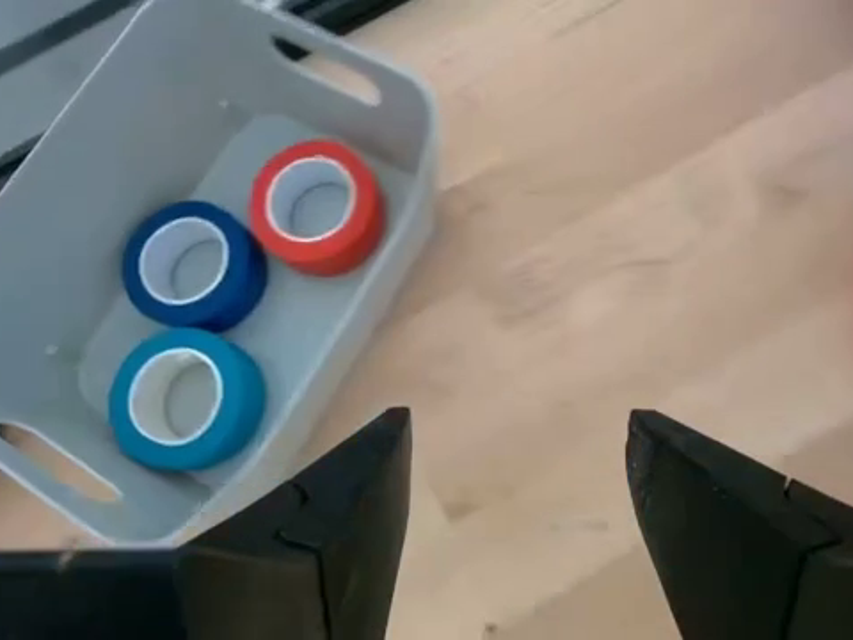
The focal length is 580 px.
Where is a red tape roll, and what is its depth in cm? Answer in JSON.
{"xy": [317, 162], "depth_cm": 26.5}
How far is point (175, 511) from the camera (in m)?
0.214
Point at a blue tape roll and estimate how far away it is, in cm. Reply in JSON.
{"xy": [178, 349], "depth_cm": 25.2}
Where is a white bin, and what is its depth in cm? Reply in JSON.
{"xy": [194, 100], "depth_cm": 27.5}
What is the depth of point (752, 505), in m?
0.067
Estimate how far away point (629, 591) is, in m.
0.242
